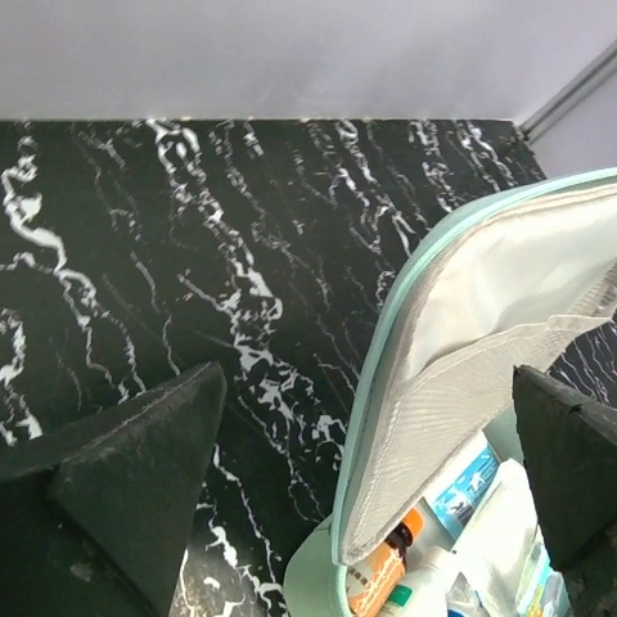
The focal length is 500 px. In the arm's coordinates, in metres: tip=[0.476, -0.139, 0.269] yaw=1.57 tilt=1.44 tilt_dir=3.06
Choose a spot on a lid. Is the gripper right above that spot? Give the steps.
Lid: at (530, 266)
Where the gripper would land: (173, 511)
Gap right in the image ≈ 0.073 m
Gap up in the image ≈ 0.064 m
Image right, in the arm's axes = (cos(yaw), sin(yaw)) = (cos(1.57), sin(1.57)) = (0.001, 1.000)
Image up, in the arm's axes = (-sin(yaw), cos(yaw)) = (-1.000, 0.001)
Move = gap right · image right + gap up · image up = 0.073 · (0.001, 1.000) + 0.064 · (-1.000, 0.001) = (-0.064, 0.073) m
New position = tip + move = (0.476, -0.139) + (-0.064, 0.073) = (0.412, -0.066) m
Length of the move = √((-0.064)² + 0.073²) = 0.097 m
Lined up (within 0.02 m)? 0.097 ≥ 0.02, so no
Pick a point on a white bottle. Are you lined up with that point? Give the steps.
White bottle: at (418, 594)
Where the gripper would land: (173, 511)
Gap right in the image ≈ 0.169 m
Gap up in the image ≈ -0.046 m
Image right, in the arm's axes = (cos(yaw), sin(yaw)) = (cos(1.57), sin(1.57)) = (0.001, 1.000)
Image up, in the arm's axes = (-sin(yaw), cos(yaw)) = (-1.000, 0.001)
Move = gap right · image right + gap up · image up = 0.169 · (0.001, 1.000) + (-0.046) · (-1.000, 0.001) = (0.046, 0.169) m
New position = tip + move = (0.476, -0.139) + (0.046, 0.169) = (0.522, 0.030) m
Length of the move = √(0.046² + 0.169²) = 0.175 m
Lined up (within 0.02 m)? 0.175 ≥ 0.02, so no
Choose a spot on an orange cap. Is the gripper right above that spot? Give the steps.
Orange cap: at (415, 526)
Where the gripper would land: (173, 511)
Gap right in the image ≈ 0.172 m
Gap up in the image ≈ 0.001 m
Image right, in the arm's axes = (cos(yaw), sin(yaw)) = (cos(1.57), sin(1.57)) = (0.001, 1.000)
Image up, in the arm's axes = (-sin(yaw), cos(yaw)) = (-1.000, 0.001)
Move = gap right · image right + gap up · image up = 0.172 · (0.001, 1.000) + 0.001 · (-1.000, 0.001) = (-0.001, 0.172) m
New position = tip + move = (0.476, -0.139) + (-0.001, 0.172) = (0.475, 0.033) m
Length of the move = √((-0.001)² + 0.172²) = 0.172 m
Lined up (within 0.02 m)? 0.172 ≥ 0.02, so no
